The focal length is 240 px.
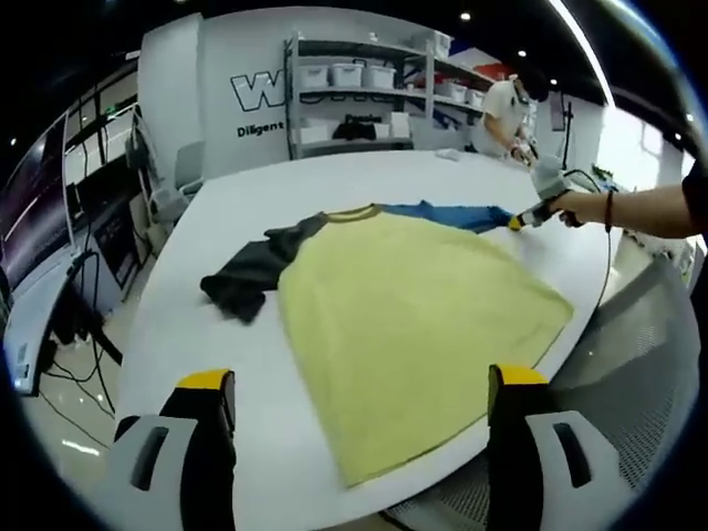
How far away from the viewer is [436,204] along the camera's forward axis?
53.4 centimetres

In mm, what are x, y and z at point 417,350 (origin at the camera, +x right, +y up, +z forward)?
(58, -84, 218)

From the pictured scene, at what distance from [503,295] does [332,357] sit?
0.769ft

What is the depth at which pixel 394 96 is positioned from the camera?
8.239 ft

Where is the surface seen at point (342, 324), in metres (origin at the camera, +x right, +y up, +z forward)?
(-0.018, -0.063, 0.246)

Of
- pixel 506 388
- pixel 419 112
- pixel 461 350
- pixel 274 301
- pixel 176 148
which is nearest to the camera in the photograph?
pixel 506 388

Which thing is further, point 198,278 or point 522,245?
point 522,245

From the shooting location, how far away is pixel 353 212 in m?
0.472

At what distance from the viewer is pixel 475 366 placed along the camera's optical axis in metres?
0.196

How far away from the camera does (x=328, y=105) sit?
90.07 inches

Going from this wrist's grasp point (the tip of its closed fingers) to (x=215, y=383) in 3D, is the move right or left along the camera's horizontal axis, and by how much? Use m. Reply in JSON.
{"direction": "left", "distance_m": 0.060}

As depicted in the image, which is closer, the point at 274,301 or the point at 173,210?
the point at 274,301

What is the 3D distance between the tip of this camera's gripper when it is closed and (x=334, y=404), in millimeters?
86

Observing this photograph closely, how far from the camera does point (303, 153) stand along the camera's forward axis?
228.8 cm

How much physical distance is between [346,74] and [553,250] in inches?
88.45

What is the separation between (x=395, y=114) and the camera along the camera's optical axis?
2.176 meters

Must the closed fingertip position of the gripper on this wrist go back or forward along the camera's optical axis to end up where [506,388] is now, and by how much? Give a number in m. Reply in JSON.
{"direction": "back", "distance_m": 0.052}

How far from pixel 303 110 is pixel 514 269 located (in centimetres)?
272.6

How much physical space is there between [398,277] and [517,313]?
0.168 m

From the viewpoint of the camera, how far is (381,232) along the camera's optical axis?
401 mm

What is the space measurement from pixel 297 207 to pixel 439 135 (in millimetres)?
1415

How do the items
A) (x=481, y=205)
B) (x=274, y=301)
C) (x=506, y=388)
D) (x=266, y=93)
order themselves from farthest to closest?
(x=266, y=93)
(x=481, y=205)
(x=274, y=301)
(x=506, y=388)

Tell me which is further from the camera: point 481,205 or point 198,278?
point 481,205

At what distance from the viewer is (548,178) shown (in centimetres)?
29.3

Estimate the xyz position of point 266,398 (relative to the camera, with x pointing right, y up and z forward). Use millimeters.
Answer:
(-84, -120, 176)

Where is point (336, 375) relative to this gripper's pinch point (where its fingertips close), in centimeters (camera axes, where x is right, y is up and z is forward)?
(-1.8, -5.0, 7.3)

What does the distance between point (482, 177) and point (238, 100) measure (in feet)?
8.184
